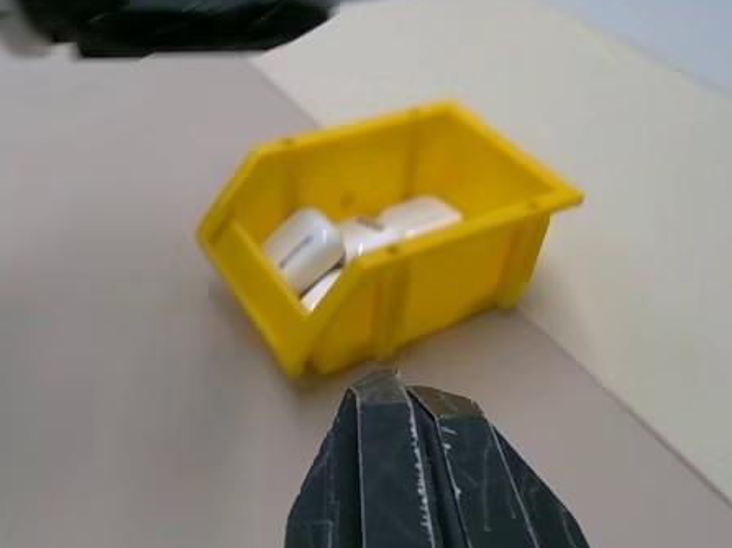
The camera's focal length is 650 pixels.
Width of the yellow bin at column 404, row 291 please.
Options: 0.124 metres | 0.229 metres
0.124 metres
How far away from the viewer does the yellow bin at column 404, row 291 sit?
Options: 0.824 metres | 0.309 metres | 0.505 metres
0.309 metres
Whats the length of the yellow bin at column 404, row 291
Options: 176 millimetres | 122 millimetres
176 millimetres
